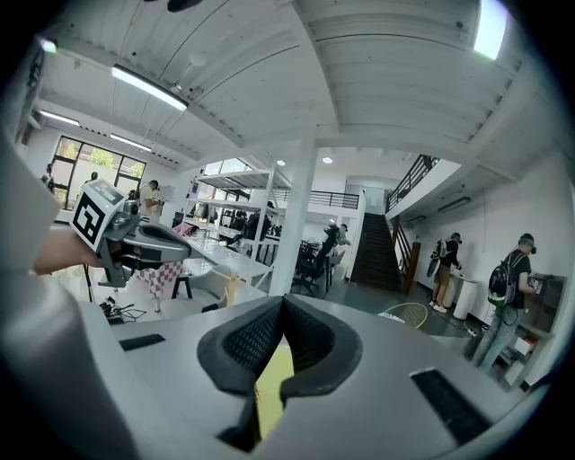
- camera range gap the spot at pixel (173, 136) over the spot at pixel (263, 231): 0.8 m
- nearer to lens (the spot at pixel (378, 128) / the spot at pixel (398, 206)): The spot at pixel (378, 128)
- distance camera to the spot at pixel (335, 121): 1.4 m
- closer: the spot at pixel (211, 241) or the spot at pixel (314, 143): The spot at pixel (314, 143)
